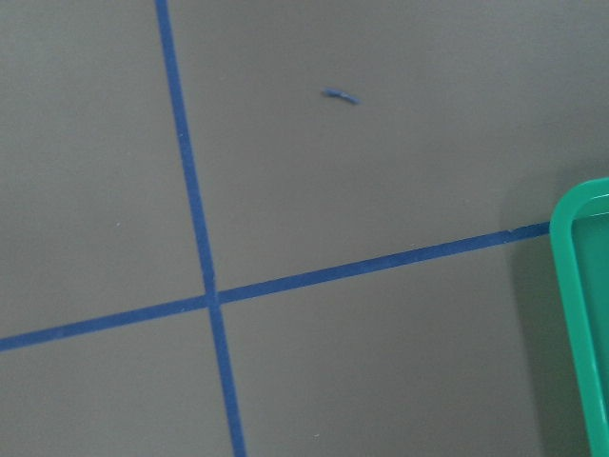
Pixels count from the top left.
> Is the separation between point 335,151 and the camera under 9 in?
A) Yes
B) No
B
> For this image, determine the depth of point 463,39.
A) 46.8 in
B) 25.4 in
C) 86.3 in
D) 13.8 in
D
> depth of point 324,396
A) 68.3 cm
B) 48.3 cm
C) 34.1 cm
C
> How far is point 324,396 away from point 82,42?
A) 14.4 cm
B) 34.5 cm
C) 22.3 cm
B
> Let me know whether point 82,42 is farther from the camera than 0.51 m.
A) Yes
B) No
B
